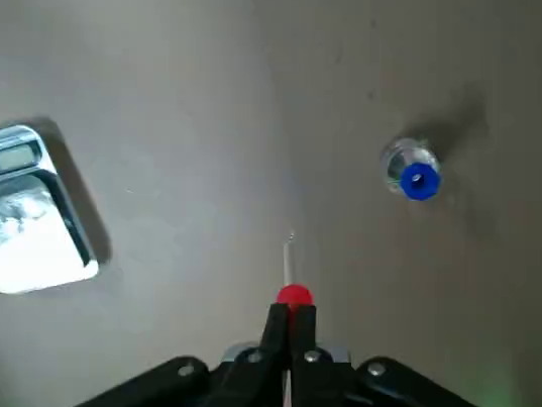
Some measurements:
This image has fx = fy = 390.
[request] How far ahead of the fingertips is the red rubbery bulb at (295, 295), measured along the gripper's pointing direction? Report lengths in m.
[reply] About 0.009 meters along the axis.
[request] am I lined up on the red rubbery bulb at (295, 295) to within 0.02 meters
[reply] Yes.
